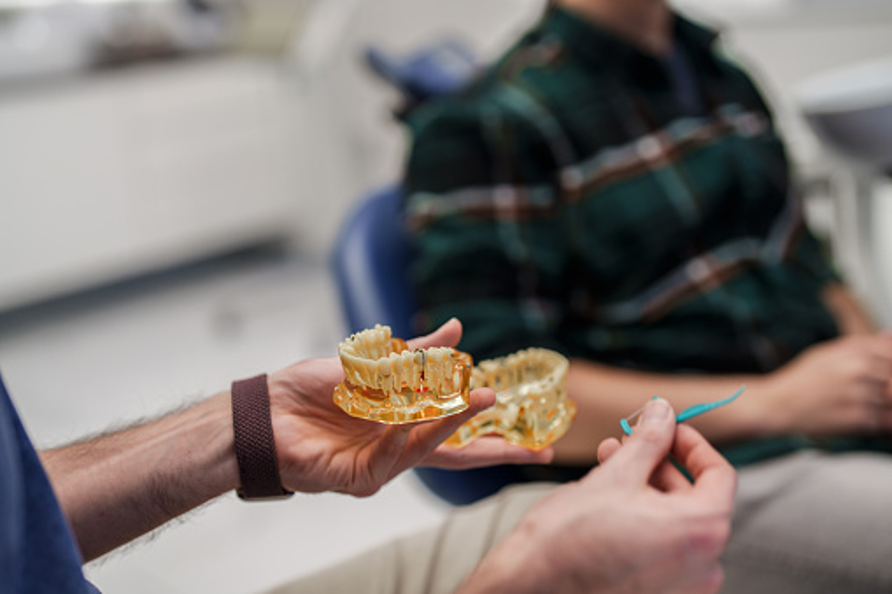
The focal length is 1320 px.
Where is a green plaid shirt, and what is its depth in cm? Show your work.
Pixel: (614, 211)
Endpoints: (414, 141), (828, 281)
Size in the image = √((828 - 414)² + (281 - 141)²) = 437 px
Actual size ≈ 38.1 cm
Depth = focal length · actual size / size in the image = 1320 · 38.1 / 437 = 115.1 cm
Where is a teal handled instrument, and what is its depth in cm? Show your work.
Pixel: (684, 412)
Endpoints: (621, 426), (742, 393)
Size in the image = √((742 - 621)² + (426 - 393)²) = 125 px
Actual size ≈ 7.5 cm
Depth = focal length · actual size / size in the image = 1320 · 7.5 / 125 = 79.2 cm
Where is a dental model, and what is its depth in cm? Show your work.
Pixel: (400, 379)
Endpoints: (344, 372), (468, 388)
Size in the image = √((468 - 344)² + (388 - 372)²) = 125 px
Actual size ≈ 7.0 cm
Depth = focal length · actual size / size in the image = 1320 · 7.0 / 125 = 73.9 cm
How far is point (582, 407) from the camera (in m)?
0.829
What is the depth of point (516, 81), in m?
1.193
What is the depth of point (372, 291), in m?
1.110
